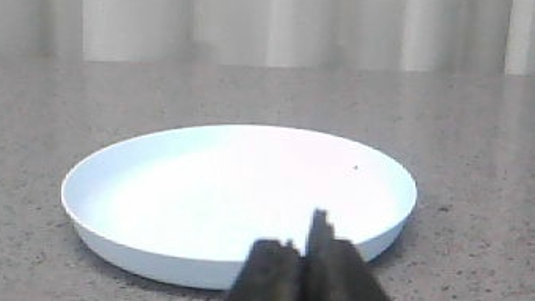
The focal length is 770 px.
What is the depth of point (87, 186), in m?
0.41
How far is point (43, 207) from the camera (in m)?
0.42
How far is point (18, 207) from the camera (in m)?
0.42
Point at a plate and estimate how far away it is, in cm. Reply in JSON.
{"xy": [173, 204], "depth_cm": 42.6}
